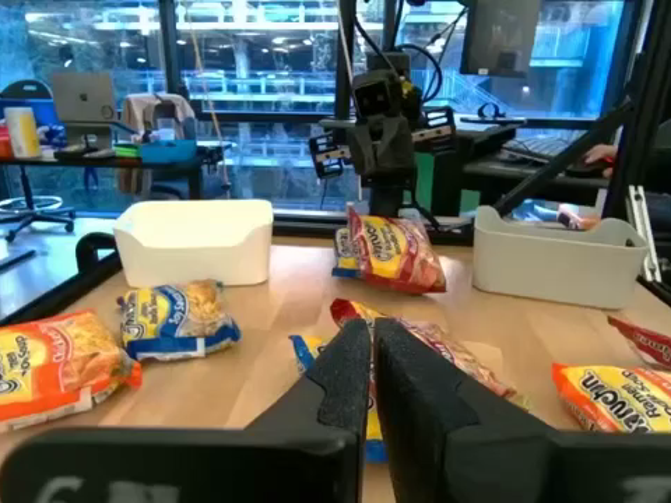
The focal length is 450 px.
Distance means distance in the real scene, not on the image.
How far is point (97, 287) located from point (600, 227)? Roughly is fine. Around 678 millimetres
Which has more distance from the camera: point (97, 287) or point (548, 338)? Point (97, 287)
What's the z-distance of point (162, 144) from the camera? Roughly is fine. Around 1999 millimetres
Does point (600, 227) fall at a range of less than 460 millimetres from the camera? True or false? False
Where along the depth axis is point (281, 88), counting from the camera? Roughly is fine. Around 3376 millimetres
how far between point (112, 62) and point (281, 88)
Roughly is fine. Around 1295 millimetres
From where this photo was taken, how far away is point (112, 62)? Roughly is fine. Around 3361 millimetres
